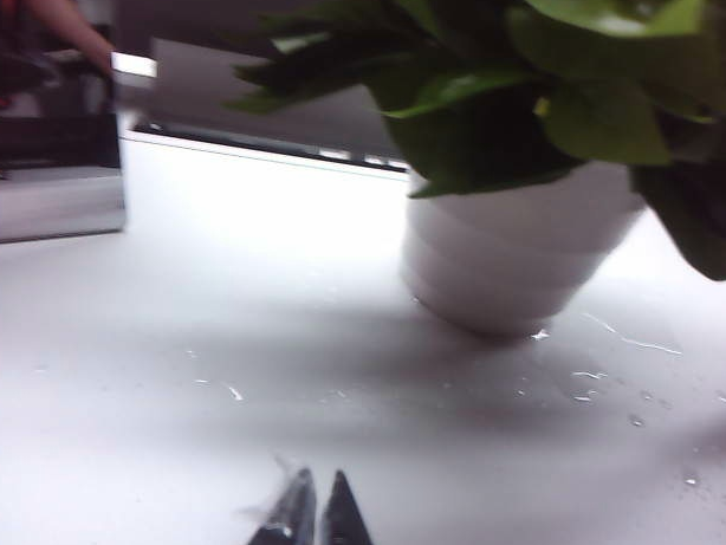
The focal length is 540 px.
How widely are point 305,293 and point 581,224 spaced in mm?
166

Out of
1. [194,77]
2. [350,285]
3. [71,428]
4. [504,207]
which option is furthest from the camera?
[194,77]

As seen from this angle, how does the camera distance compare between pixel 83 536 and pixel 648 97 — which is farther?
pixel 83 536

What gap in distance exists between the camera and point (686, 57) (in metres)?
0.139

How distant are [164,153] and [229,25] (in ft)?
0.561

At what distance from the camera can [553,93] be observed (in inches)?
6.95

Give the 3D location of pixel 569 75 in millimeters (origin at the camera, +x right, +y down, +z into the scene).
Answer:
(62, -60, 162)

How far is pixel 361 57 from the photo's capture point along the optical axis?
9.43 inches

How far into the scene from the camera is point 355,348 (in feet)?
1.011

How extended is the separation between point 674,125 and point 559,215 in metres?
0.108

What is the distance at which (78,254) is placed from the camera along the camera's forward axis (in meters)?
0.330

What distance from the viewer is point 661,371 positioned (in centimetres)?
34.2

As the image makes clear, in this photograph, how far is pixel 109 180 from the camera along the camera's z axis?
340 mm

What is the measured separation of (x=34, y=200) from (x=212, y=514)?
221 mm

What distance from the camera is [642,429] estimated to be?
0.297 m

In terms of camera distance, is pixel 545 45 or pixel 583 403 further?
pixel 583 403

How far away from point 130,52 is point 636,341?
541mm

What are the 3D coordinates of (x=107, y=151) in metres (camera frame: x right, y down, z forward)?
(-0.155, -0.073, 0.331)

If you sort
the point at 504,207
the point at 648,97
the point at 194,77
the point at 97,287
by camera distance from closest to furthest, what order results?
the point at 648,97 < the point at 504,207 < the point at 97,287 < the point at 194,77

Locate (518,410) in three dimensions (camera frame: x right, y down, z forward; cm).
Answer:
(8.5, 7.6, 29.2)

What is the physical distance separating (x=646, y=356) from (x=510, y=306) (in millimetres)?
105

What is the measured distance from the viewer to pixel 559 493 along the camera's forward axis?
253 millimetres

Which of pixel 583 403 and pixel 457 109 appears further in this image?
pixel 583 403
